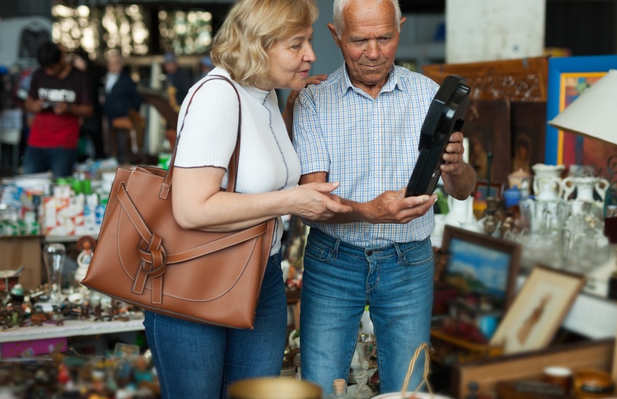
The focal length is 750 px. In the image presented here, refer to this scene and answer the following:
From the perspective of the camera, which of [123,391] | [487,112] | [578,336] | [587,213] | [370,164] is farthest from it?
[487,112]

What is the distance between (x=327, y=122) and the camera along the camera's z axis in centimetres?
200

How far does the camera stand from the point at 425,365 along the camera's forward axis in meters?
1.38

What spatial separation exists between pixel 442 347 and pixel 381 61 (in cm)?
82

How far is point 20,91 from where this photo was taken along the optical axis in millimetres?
10503

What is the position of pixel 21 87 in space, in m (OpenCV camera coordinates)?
(-4.00, -1.56, 10.39)

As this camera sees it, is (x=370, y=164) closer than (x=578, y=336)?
No

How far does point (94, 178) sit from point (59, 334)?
249cm

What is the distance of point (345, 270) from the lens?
6.56 feet

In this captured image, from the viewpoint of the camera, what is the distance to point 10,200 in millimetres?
4924

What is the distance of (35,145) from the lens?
5735 mm

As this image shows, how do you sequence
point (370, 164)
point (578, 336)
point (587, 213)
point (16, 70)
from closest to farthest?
point (578, 336)
point (370, 164)
point (587, 213)
point (16, 70)

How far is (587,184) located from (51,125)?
4046 mm

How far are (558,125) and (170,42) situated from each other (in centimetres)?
912

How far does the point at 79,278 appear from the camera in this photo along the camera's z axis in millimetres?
3493

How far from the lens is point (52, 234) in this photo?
4.17 metres

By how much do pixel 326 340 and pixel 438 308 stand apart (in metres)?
0.63

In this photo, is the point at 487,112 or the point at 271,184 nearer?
the point at 271,184

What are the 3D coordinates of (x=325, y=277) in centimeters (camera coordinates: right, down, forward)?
(4, 21, 203)

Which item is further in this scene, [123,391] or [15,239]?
[15,239]

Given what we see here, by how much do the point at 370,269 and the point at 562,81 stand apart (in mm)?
1820

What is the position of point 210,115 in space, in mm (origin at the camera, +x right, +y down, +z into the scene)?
(-206, -176, 1569)

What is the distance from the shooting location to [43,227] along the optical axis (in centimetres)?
418
